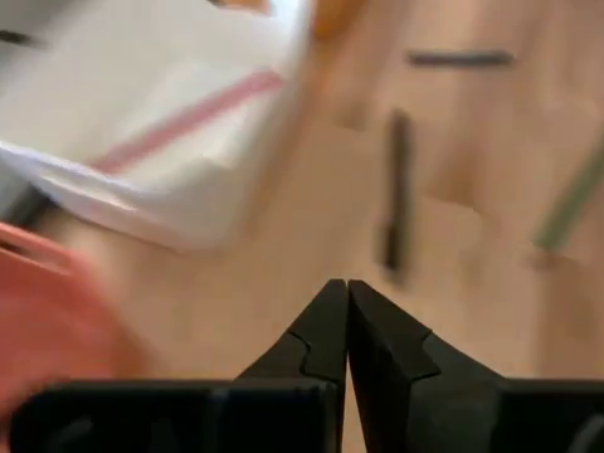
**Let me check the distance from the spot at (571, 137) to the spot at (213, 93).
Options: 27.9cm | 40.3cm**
27.9cm

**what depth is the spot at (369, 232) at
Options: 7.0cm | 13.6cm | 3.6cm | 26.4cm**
26.4cm

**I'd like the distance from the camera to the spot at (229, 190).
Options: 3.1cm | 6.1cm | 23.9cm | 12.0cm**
23.9cm

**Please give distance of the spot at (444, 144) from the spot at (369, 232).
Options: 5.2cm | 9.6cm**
9.6cm

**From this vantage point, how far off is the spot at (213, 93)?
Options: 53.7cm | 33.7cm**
33.7cm

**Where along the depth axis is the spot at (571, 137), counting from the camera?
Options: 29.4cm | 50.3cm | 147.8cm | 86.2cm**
29.4cm

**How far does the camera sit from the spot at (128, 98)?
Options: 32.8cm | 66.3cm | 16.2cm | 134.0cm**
32.8cm

